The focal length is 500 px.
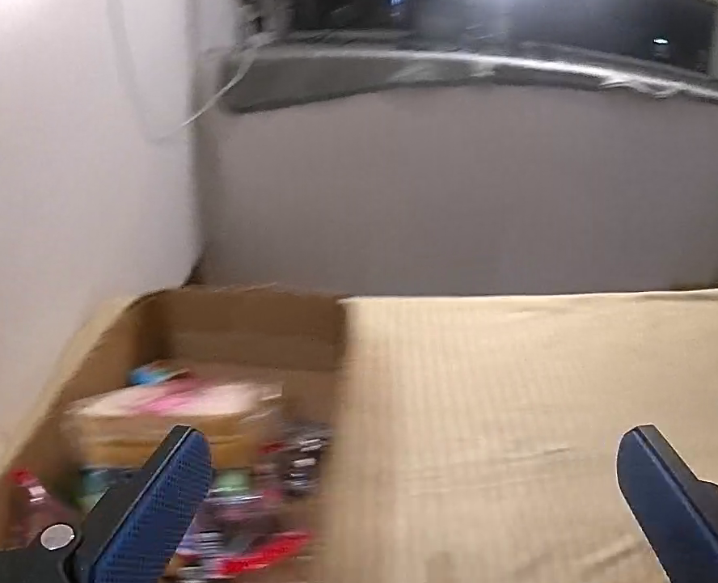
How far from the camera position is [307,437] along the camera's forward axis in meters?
0.308

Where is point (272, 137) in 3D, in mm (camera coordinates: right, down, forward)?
(-148, -255, 793)

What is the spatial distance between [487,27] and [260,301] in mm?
1377

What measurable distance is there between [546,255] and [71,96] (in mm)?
829

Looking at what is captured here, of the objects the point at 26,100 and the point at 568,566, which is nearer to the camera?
the point at 568,566

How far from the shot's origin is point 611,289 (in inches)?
37.64

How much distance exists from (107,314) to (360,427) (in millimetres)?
285

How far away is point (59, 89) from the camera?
0.372 m

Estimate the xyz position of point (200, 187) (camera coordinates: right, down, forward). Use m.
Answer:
(-0.279, -0.179, 0.825)

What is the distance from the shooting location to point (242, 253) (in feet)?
2.959

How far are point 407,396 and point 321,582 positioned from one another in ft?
0.508

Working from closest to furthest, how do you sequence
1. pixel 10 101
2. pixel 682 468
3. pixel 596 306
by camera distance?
1. pixel 682 468
2. pixel 10 101
3. pixel 596 306

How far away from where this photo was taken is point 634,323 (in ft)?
1.354

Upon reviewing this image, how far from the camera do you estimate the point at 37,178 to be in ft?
1.176

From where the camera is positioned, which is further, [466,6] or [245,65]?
[466,6]

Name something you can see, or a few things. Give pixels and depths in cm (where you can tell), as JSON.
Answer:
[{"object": "open brown cardboard box", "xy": [230, 331], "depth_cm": 36.8}, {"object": "beige woven bedspread", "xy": [584, 397], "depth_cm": 33.6}, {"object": "red cap", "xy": [21, 477], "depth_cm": 20.7}, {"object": "pinkish-topped tan parcel", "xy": [174, 420]}]

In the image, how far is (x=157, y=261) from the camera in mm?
653

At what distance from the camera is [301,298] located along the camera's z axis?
348mm
